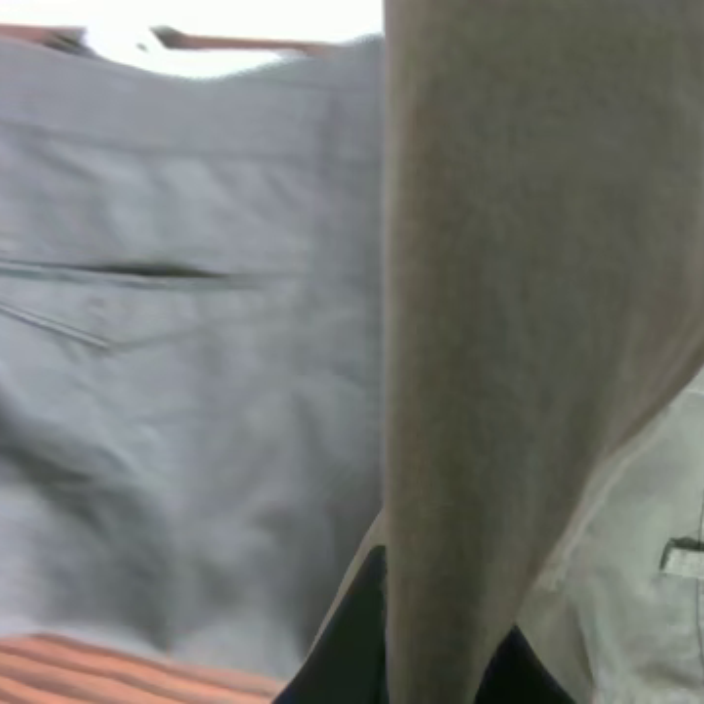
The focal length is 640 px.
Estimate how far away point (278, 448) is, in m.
0.26
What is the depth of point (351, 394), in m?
0.26
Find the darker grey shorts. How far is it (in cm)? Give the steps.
Pixel: (110, 478)
Edge pixels: (83, 638), (163, 77)
Size in the image = sqrt((163 - 83)^2 + (638 - 77)^2) = 567 px
Physical size ≈ 25.1 cm
Depth = focal length * physical size / size in the image = 640 * 25.1 / 567 = 28.3 cm
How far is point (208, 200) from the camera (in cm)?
28.3
